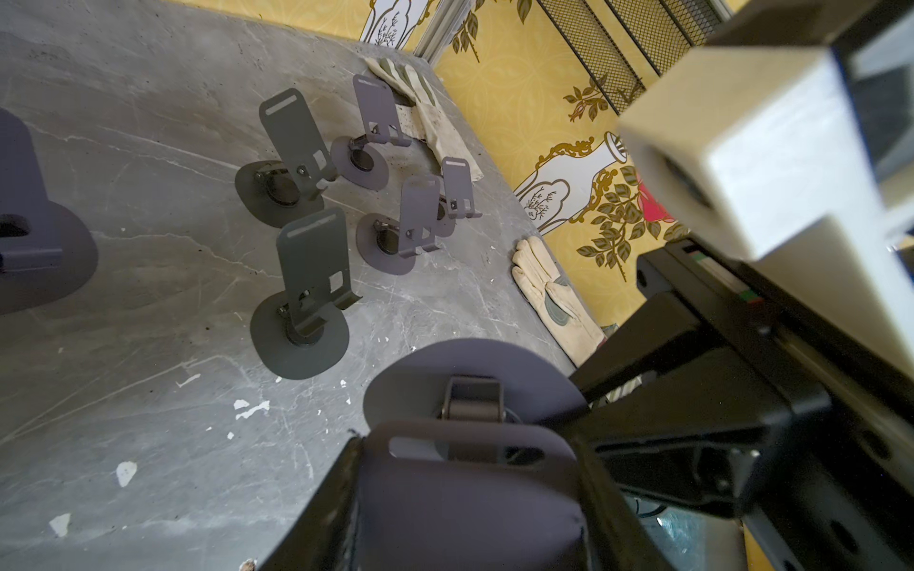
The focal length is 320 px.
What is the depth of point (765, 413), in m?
0.078
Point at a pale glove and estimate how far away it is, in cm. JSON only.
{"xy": [576, 331], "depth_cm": 59.1}
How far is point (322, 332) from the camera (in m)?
0.306
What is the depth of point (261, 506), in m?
0.232
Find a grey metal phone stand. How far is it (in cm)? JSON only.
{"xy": [300, 329], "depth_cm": 24.6}
